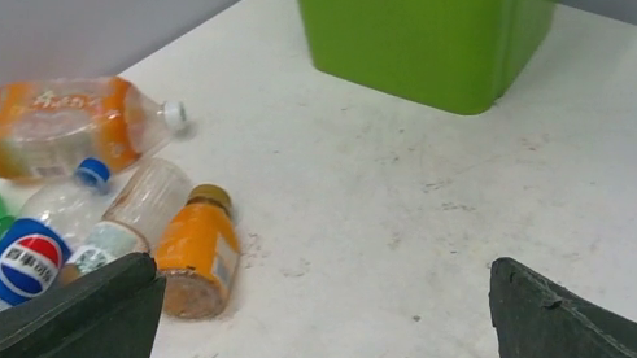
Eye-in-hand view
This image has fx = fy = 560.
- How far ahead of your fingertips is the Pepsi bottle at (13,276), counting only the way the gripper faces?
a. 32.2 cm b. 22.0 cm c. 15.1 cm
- c
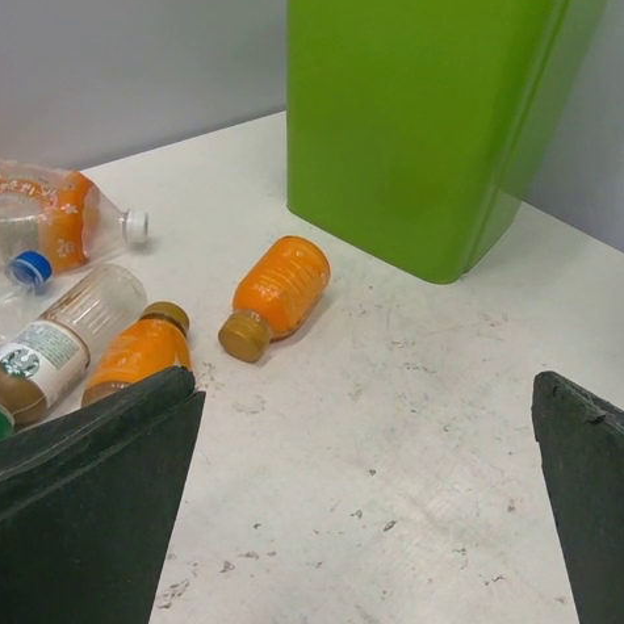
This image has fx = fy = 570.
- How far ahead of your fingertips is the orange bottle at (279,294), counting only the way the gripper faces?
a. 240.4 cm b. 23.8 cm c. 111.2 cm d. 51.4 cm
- b
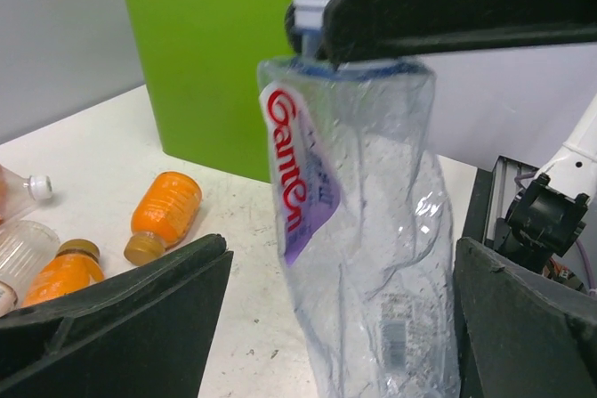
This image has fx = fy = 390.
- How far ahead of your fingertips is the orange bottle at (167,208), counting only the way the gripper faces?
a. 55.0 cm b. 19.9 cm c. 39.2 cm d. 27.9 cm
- b
